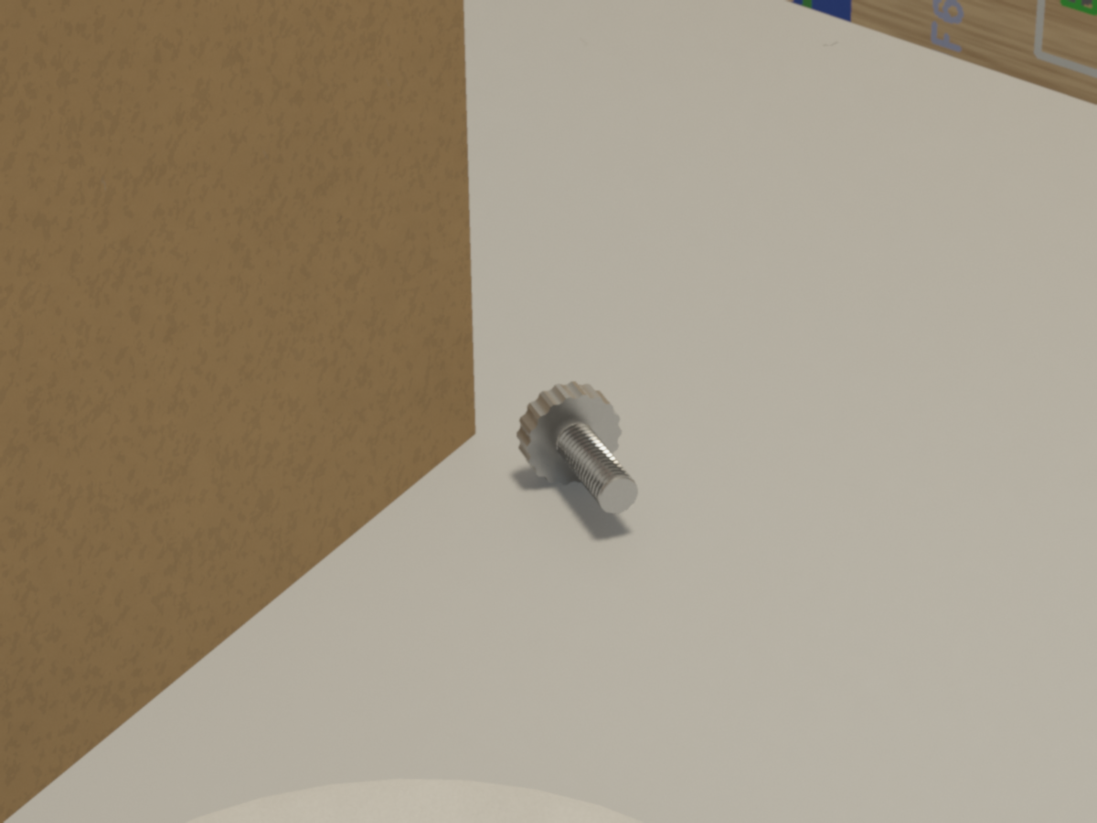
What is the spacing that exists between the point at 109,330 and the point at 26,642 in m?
0.064

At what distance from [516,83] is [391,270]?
24.2cm

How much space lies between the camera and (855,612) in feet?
2.280

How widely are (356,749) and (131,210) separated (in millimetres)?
123

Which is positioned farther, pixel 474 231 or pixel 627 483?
pixel 474 231

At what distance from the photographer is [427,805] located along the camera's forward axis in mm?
611

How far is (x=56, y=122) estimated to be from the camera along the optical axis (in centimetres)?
59.0

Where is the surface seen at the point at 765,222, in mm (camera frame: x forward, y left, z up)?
(859, -59, 52)

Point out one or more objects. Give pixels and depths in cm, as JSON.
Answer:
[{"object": "bolt", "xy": [577, 443], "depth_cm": 72.8}]

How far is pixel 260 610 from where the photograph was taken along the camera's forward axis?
2.291 feet

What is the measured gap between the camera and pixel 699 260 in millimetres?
841

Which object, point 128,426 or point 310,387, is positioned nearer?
point 128,426

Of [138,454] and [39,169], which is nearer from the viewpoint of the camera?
[39,169]

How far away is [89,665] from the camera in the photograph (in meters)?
0.646

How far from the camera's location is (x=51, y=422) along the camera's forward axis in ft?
2.011

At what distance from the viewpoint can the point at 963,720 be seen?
25.97 inches

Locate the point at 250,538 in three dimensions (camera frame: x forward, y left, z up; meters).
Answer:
(0.687, 0.065, -0.028)

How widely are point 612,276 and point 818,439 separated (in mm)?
98
